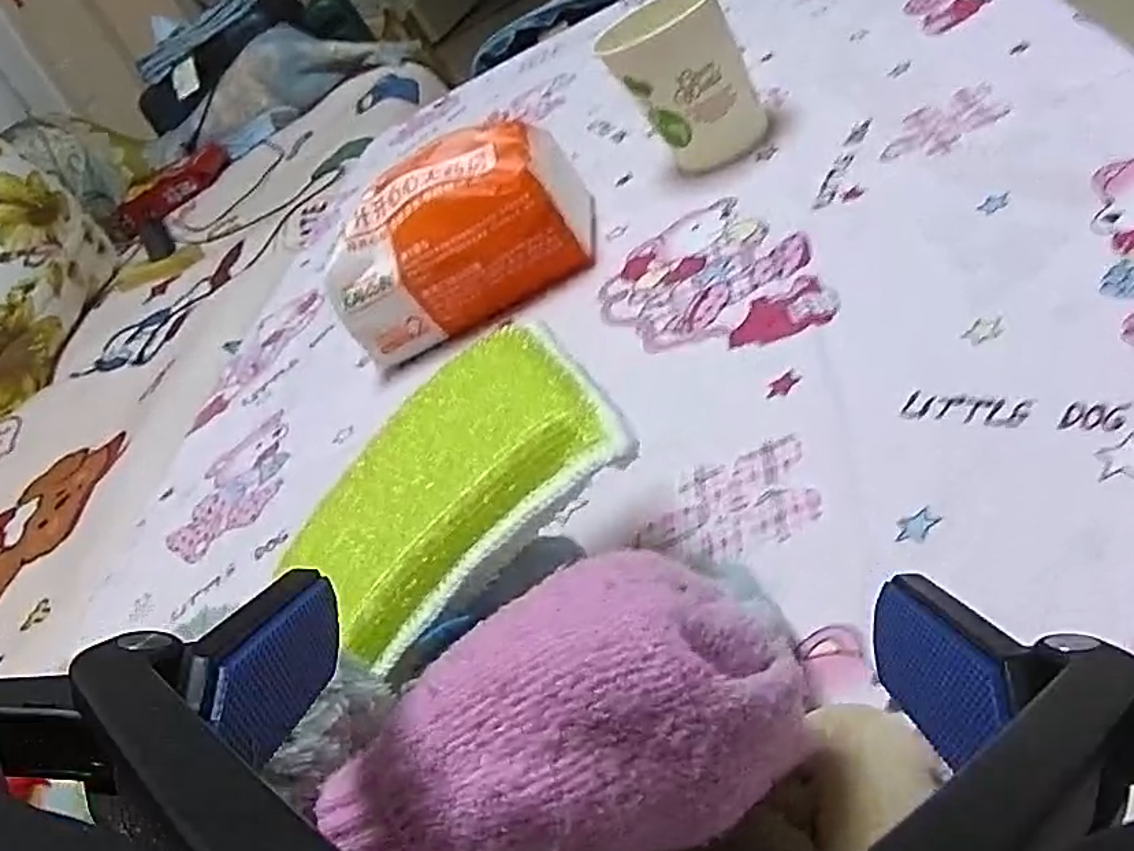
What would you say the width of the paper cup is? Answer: 52 mm
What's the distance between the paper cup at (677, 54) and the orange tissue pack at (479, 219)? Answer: 114 mm
